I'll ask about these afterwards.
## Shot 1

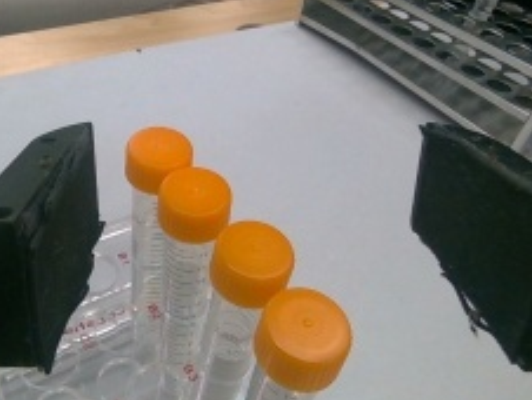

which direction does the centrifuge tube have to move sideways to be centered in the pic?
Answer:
right
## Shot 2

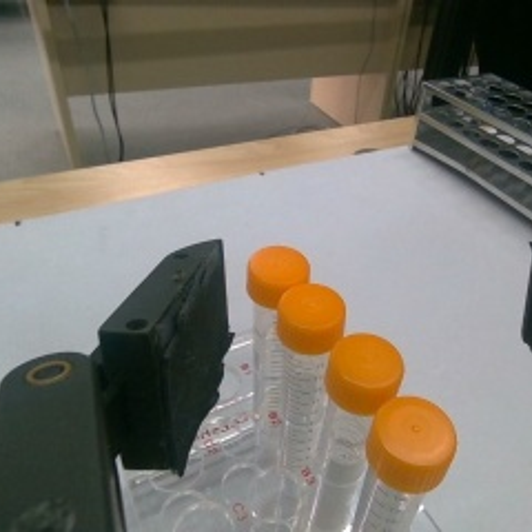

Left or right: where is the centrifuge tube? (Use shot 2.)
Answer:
right
